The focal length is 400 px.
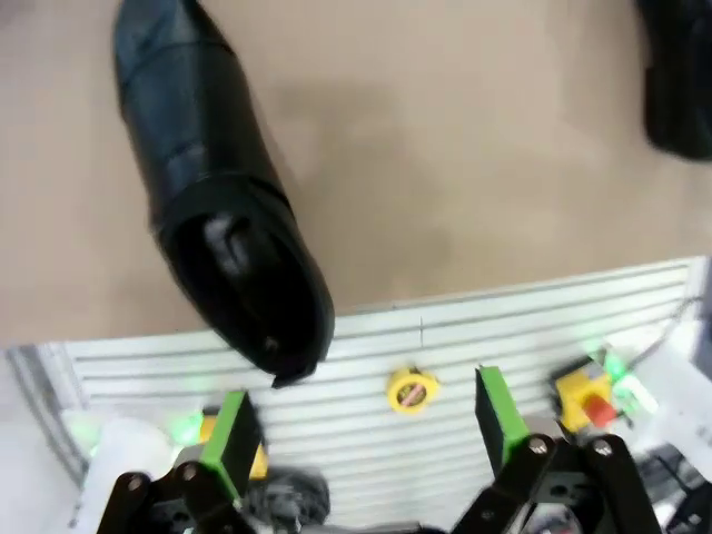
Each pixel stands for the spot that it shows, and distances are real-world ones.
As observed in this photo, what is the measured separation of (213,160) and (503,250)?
22.9 centimetres

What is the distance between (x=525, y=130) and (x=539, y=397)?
1.404ft

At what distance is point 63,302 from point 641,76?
54.1 cm

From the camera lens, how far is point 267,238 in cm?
21.2

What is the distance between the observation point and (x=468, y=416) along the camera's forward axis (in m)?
0.545

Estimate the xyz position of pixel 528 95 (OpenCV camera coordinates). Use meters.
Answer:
(0.130, -0.135, 0.267)

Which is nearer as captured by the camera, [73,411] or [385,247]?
[385,247]

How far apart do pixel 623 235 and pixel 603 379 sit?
0.269 meters

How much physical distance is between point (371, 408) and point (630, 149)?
431 mm

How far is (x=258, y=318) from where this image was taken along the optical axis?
0.225m

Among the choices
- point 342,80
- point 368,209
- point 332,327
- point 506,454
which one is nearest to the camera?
point 506,454

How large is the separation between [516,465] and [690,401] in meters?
0.570

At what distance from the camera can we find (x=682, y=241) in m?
0.333

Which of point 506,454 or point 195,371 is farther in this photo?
point 195,371

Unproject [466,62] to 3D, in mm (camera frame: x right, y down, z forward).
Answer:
(78, -150, 255)

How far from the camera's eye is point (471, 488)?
607 mm

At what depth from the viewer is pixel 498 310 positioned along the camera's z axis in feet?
1.601

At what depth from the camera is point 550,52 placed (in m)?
0.256

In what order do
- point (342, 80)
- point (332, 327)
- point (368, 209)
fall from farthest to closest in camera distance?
point (368, 209) > point (342, 80) > point (332, 327)

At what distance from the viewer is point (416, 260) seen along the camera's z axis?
304mm

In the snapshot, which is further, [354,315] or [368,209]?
[354,315]

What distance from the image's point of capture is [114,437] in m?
0.435

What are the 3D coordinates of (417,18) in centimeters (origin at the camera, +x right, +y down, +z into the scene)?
(4.2, -17.7, 24.1)
